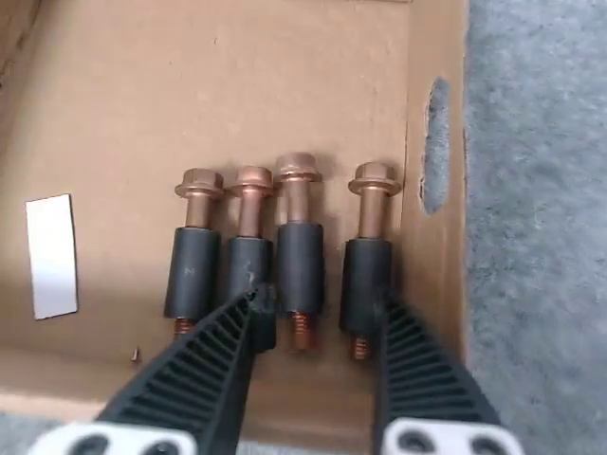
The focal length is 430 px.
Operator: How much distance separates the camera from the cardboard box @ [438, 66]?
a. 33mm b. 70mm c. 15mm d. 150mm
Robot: d.
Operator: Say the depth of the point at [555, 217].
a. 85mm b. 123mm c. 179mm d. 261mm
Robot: c.
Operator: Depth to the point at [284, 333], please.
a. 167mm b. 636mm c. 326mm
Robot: a.
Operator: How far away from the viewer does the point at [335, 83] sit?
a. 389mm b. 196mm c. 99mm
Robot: b.
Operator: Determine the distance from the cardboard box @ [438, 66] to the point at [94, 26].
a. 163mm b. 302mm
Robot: a.
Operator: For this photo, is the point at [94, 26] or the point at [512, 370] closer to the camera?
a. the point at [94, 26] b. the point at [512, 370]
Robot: b.
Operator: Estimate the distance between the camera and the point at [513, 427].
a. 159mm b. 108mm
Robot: a.
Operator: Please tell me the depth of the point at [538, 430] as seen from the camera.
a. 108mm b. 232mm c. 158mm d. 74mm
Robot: c.
